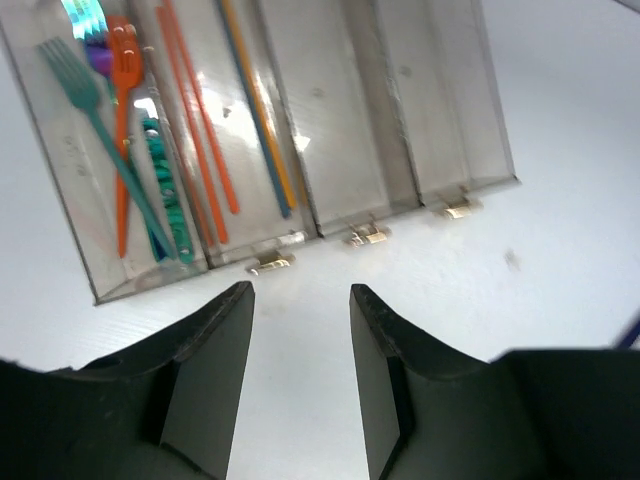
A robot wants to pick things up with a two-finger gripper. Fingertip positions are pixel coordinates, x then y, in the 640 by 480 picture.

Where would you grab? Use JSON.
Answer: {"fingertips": [[267, 235], [272, 276]]}

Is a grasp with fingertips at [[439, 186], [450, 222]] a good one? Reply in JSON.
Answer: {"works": true}

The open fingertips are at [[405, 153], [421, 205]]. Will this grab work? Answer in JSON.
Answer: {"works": false, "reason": "finger_hits_object"}

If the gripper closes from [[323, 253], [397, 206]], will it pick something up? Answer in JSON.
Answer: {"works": true}

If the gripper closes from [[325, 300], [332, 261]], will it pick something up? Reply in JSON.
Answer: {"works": false, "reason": "misses"}

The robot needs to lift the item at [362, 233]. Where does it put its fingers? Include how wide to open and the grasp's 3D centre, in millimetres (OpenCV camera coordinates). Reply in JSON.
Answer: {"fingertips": [[361, 250], [362, 211]], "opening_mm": 32, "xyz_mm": [38, -12, 325]}

